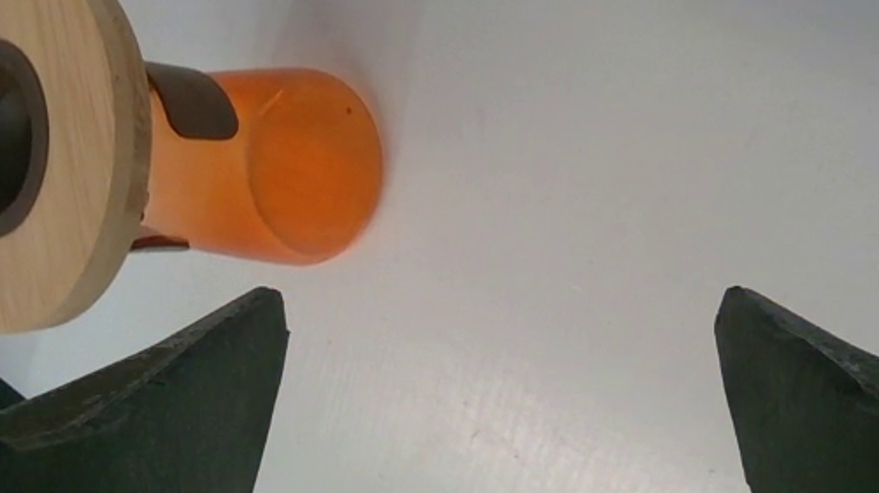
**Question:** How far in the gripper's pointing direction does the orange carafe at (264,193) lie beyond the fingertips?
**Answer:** 102 mm in the pointing direction.

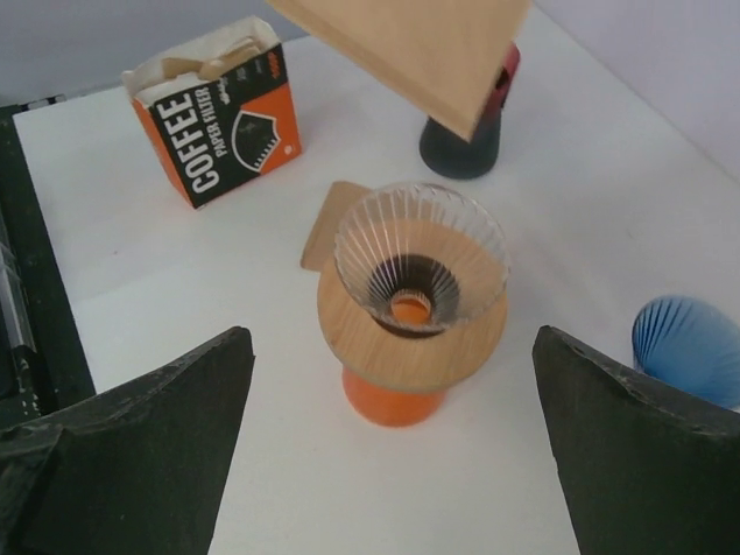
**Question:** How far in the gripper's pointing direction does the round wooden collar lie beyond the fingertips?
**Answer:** 65 mm in the pointing direction.

